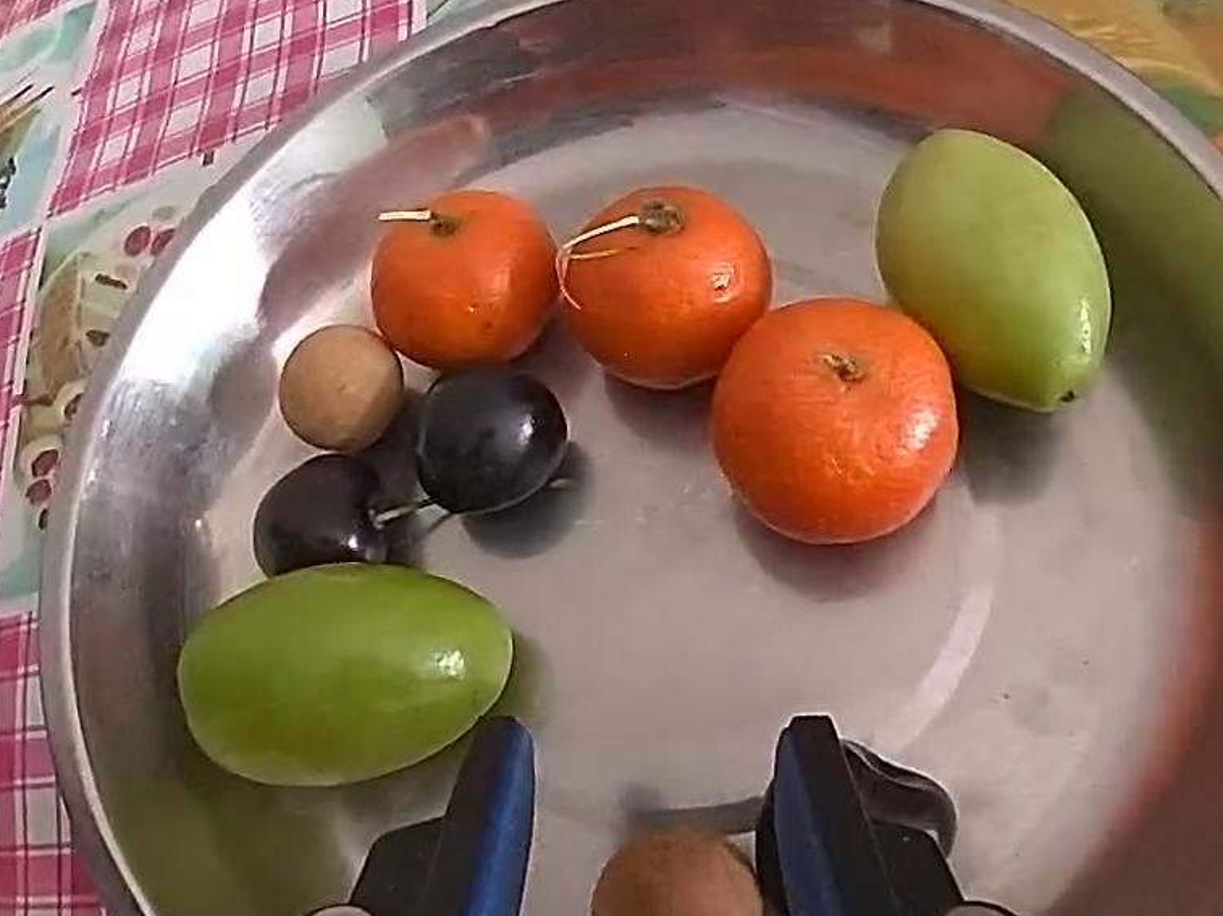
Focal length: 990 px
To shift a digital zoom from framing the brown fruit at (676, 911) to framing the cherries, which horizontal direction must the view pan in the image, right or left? Left
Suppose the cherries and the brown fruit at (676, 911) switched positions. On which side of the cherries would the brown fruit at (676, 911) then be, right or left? Left
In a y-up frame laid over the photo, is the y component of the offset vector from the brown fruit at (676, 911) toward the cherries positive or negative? Positive
